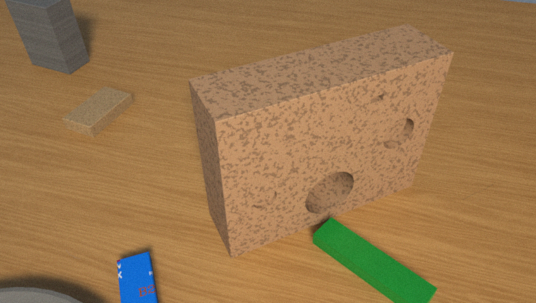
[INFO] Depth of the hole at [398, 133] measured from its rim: 1 centimetre
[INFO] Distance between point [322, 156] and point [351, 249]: 8 centimetres
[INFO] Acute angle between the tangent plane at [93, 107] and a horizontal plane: 0°
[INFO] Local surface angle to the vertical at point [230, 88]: 90°
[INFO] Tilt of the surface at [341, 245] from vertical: 90°
